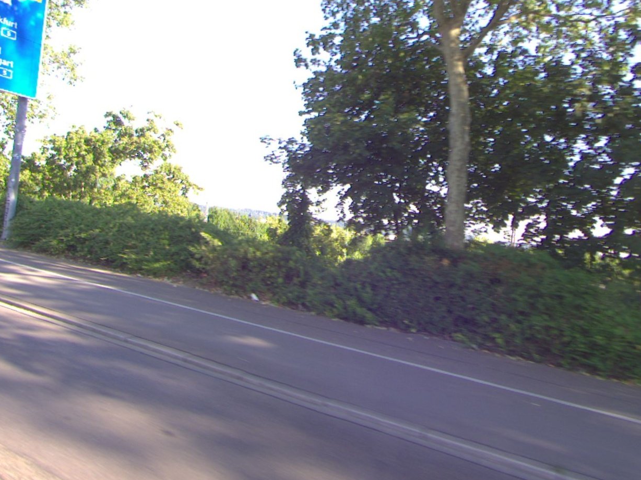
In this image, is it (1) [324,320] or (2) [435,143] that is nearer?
(1) [324,320]

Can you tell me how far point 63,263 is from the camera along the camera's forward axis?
13507mm

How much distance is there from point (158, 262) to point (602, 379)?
957 centimetres

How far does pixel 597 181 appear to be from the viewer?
8.56m

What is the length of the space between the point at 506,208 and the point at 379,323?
4654mm

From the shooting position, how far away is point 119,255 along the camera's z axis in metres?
13.1

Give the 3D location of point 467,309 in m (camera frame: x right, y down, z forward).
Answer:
(2.48, 1.12, 8.66)

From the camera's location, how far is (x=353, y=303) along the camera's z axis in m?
9.47

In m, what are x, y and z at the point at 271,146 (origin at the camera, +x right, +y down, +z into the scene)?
(-1.21, -2.20, 12.63)

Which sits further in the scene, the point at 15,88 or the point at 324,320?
the point at 15,88

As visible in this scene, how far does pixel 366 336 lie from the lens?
27.5ft

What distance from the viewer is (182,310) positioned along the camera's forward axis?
29.0ft

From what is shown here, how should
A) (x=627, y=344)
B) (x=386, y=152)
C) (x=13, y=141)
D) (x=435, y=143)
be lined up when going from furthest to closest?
1. (x=13, y=141)
2. (x=435, y=143)
3. (x=386, y=152)
4. (x=627, y=344)

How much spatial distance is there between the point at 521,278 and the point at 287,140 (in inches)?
274

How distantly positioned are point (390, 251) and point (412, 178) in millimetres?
2449

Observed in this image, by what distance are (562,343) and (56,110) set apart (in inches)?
1051

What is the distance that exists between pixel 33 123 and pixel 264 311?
23.1m

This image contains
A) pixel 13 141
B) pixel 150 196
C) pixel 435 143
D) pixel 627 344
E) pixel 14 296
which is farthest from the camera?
pixel 13 141

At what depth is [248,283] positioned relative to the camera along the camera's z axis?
36.9ft

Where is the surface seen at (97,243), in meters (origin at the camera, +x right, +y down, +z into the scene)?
(-5.83, 0.07, 13.54)

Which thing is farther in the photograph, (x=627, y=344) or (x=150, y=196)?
(x=150, y=196)

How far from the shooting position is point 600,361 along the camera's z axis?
24.4 ft

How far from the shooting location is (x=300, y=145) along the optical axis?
13.5 metres
